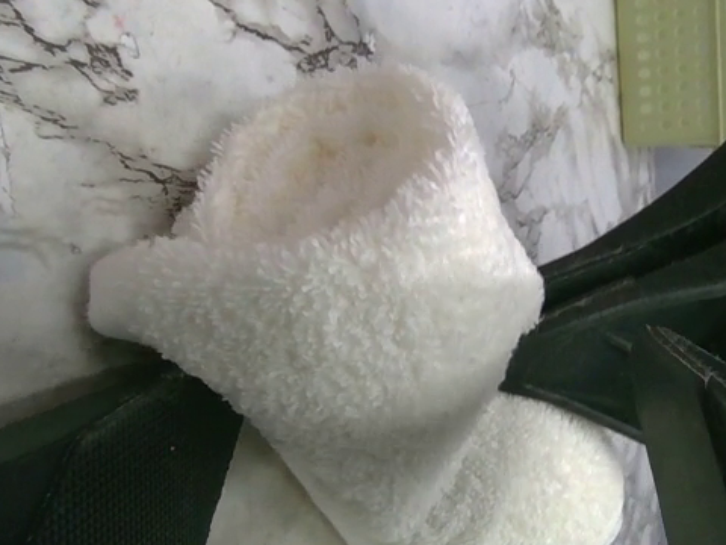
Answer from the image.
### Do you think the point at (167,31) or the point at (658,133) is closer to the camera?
the point at (167,31)

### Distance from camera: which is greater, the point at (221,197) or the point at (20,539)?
the point at (221,197)

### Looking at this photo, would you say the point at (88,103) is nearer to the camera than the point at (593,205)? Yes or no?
yes

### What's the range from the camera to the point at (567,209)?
about 16 in

